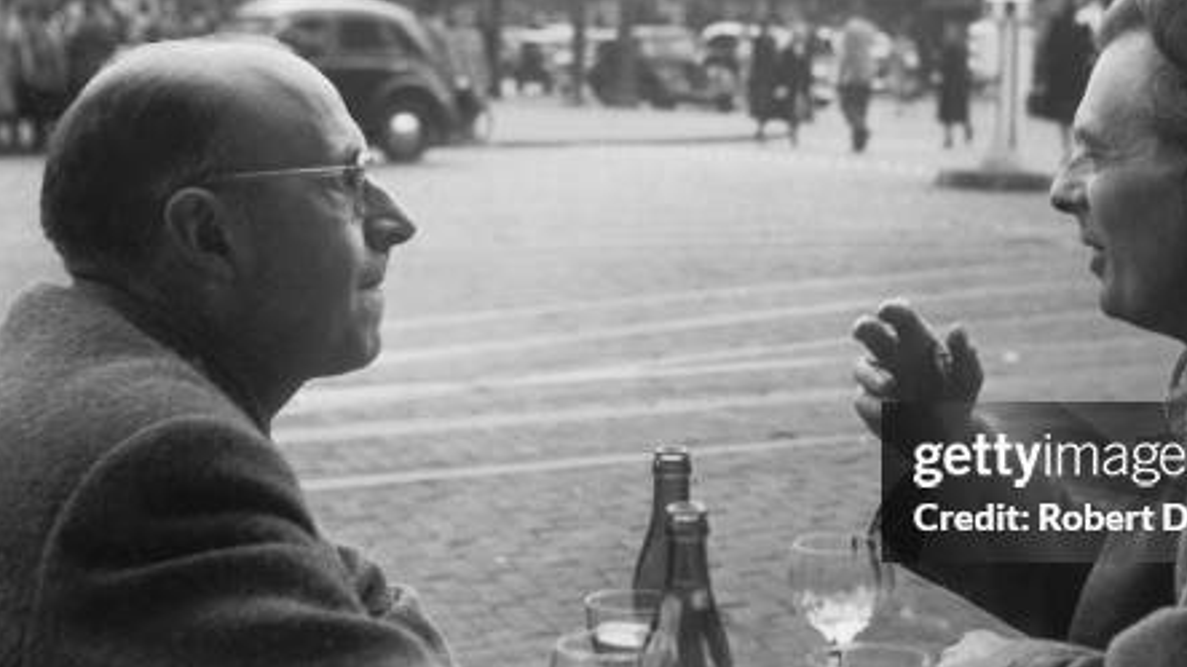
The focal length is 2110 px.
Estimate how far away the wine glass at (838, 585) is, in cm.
229.5
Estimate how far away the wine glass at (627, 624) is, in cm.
212.3
